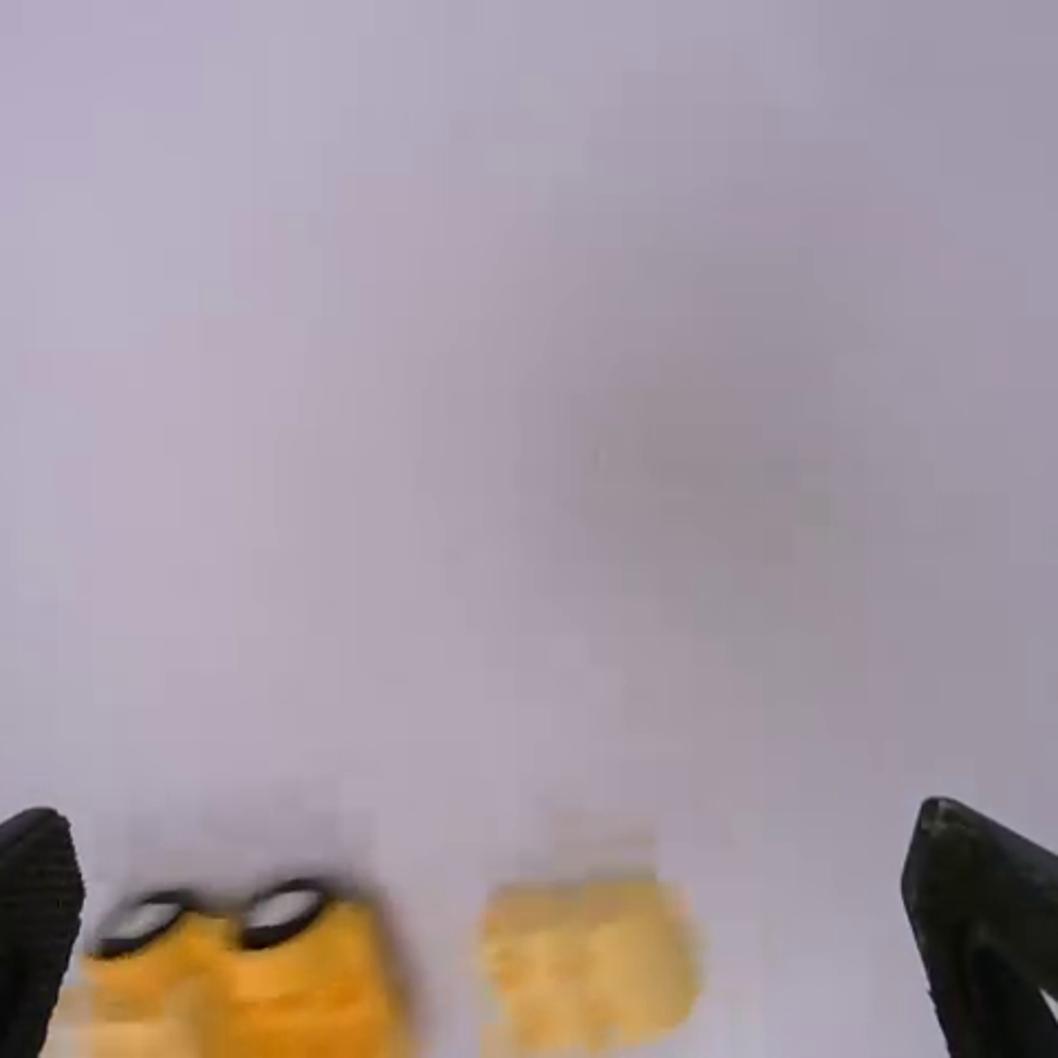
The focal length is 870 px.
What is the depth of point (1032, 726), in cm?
18.2
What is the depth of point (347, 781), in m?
0.234
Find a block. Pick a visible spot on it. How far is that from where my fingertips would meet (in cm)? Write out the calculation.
Where the fingertips would meet: at (489, 856), depth ≈ 9.5 cm
Block: at (591, 966), depth ≈ 20.4 cm
Forward = object depth - fingertip depth = 20.4 - 9.5 = 10.9 cm
Right of the fingertips ≈ 2.5 cm
Down from the fingertips ≈ 6.6 cm
Straight-line distance = √(forward² + right² + down²) = √(10.9² + 2.5² + 6.6²) = 13.0 cm
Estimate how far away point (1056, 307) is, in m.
0.164
